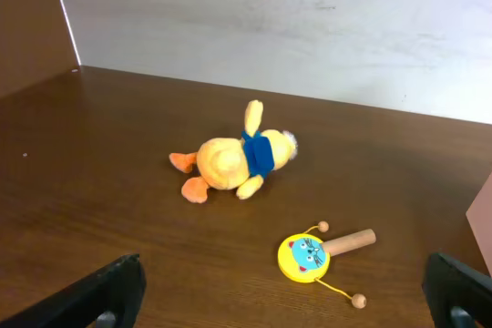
1. Would it be wrong to say the wooden handle is in the left half of the picture?
yes
2. Of the gripper's right or left sides in the wrist camera view, which one has the wooden handle?
right
